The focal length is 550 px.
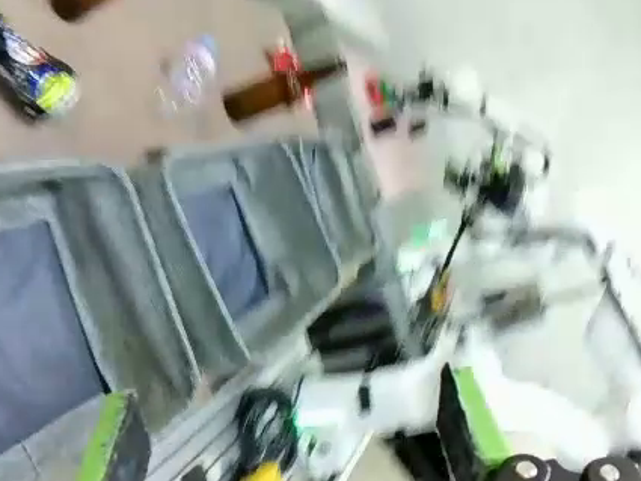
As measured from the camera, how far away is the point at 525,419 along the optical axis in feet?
2.71

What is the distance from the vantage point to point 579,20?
8.495ft

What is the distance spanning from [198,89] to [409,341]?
5.199 ft

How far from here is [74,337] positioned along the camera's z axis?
429mm

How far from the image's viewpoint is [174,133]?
2.162 ft

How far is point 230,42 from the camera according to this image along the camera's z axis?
0.87 m

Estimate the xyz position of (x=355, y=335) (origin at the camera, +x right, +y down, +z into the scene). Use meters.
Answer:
(0.146, 0.389, 2.225)

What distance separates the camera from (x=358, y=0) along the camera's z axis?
2.25m

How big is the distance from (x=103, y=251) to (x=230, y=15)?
2.009 ft

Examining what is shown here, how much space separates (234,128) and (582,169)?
8.276 ft

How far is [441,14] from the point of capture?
292.2cm

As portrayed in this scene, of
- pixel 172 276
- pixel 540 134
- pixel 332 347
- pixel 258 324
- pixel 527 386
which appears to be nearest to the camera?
pixel 172 276

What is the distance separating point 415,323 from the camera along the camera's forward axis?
216.2cm

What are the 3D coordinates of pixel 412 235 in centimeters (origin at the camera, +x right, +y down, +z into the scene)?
(39.0, -1.9, 229.5)

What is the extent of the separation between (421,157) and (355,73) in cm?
88.9

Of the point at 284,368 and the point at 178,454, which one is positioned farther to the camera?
the point at 284,368

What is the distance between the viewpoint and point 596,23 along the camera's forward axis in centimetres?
255.1

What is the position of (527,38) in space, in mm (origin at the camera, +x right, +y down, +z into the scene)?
(1158, -1107, 2744)

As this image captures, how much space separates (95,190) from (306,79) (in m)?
0.45

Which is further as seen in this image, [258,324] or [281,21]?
[281,21]

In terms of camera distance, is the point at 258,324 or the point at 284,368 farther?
the point at 284,368

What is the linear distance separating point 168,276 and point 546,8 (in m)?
2.89

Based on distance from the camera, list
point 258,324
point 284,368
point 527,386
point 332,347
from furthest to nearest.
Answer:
point 332,347 → point 284,368 → point 527,386 → point 258,324
